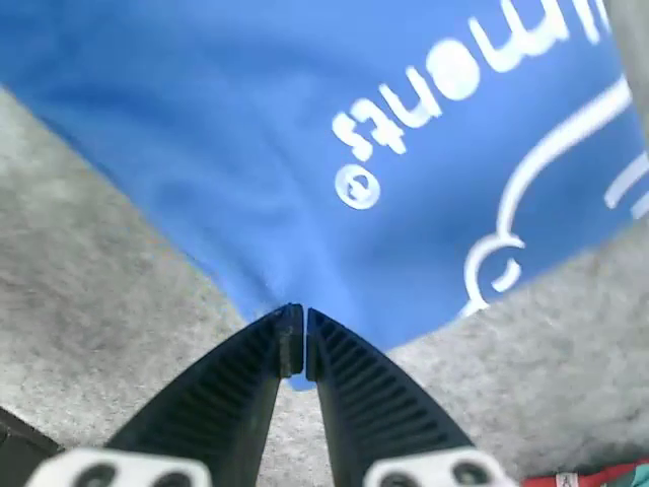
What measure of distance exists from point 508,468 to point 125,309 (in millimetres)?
215

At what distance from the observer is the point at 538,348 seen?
20.9 centimetres

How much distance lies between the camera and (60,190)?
17.9 centimetres

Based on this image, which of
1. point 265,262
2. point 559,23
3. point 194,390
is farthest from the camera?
point 265,262

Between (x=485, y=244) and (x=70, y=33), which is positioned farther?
(x=485, y=244)

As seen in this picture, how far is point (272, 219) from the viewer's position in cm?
17.4

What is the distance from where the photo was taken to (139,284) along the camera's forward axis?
0.658ft

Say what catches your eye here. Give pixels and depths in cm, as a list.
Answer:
- blue shirt [254, 171]: 16.9 cm

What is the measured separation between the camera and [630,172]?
6.47 inches

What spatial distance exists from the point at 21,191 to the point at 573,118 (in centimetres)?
20.4

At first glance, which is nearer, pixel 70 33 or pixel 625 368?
pixel 70 33

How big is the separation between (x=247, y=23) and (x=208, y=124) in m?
0.036

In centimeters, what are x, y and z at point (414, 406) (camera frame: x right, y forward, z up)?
(1.9, 9.1, -3.3)

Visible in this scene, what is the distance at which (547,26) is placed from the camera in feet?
0.468

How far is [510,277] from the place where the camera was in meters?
0.189

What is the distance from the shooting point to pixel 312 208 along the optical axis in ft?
0.569

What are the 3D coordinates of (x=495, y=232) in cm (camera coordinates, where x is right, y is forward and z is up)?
(6.8, 17.8, 0.3)

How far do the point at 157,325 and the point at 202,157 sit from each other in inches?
3.46
